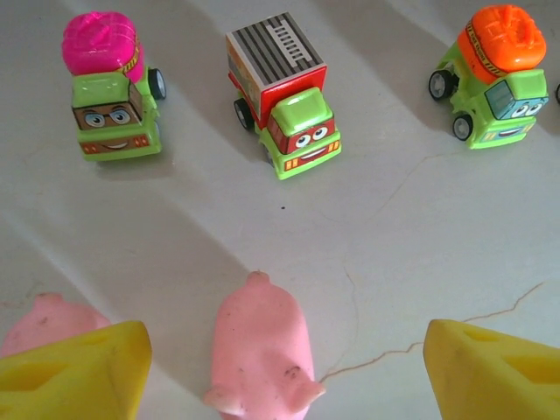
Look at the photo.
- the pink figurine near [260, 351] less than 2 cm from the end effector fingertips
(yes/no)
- Yes
